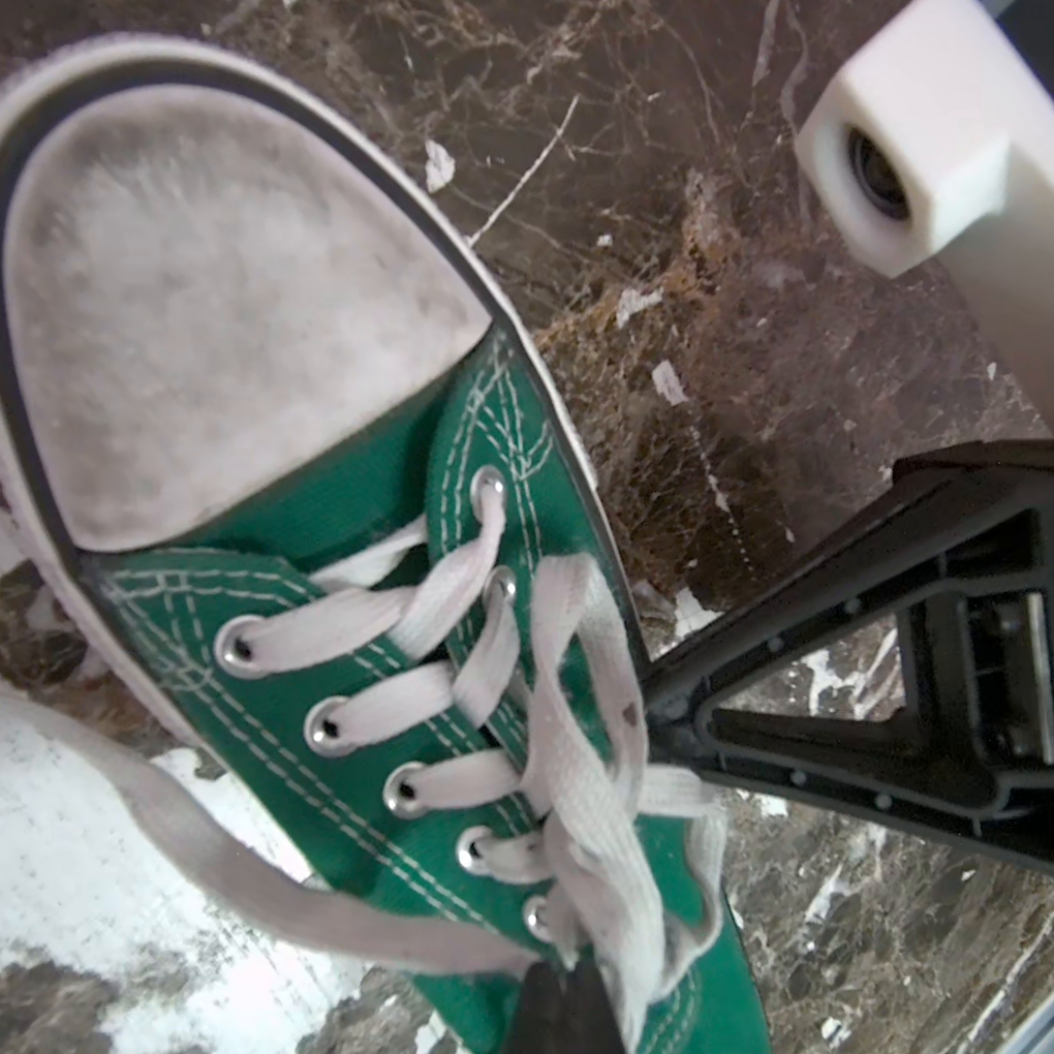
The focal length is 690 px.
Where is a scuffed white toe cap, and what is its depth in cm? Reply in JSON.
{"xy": [236, 306], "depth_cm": 9.5}
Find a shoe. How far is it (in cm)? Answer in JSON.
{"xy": [277, 431], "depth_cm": 10.0}
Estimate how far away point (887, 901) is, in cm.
24.5
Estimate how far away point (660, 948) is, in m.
0.113
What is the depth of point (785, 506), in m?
0.194
